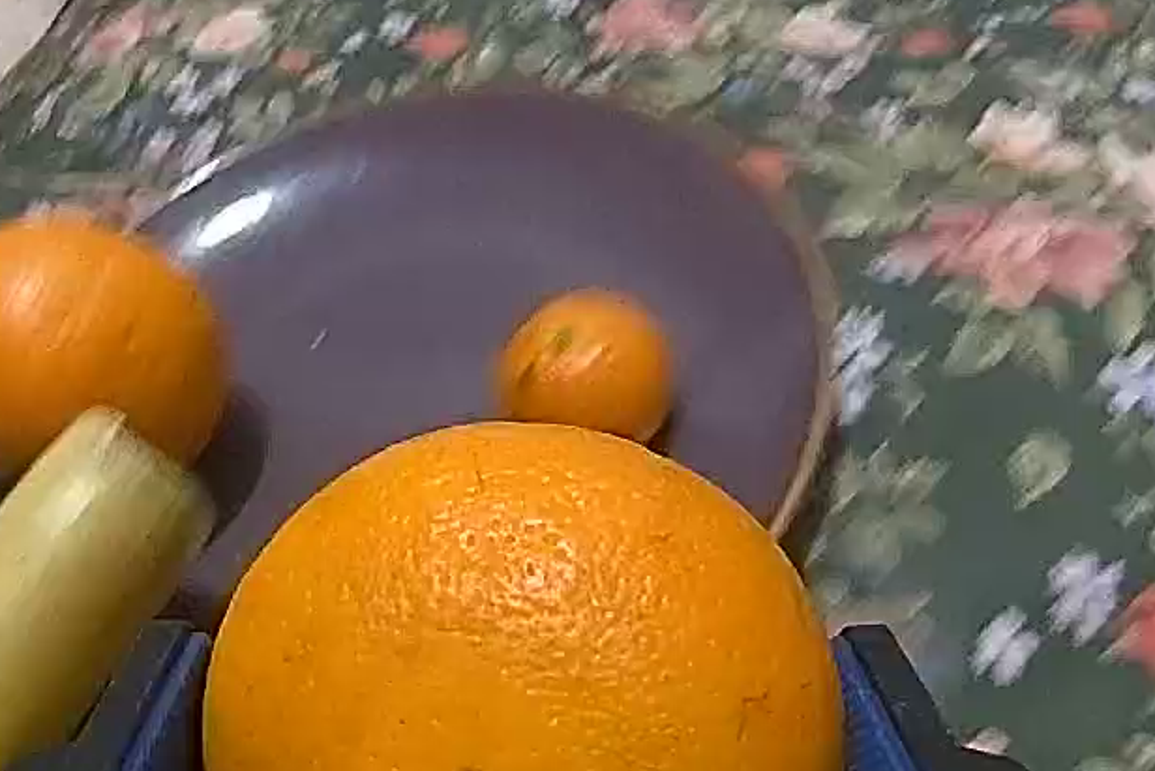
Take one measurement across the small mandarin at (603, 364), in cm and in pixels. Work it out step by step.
Actual size ≈ 3.2 cm
Edge pixels: (503, 346), (671, 377)
Size in pixels = √((671 - 503)² + (377 - 346)²) = 171 px
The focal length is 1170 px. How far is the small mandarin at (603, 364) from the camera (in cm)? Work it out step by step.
Distance = focal length · actual size / size in pixels = 1170 · 3.2 / 171 = 21.9 cm
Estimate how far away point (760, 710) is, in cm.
9.4
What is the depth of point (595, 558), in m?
0.097
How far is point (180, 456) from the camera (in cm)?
22.9
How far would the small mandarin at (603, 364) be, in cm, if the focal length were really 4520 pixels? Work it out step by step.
Distance = focal length · actual size / size in pixels = 4520 · 3.2 / 171 = 84.6 cm
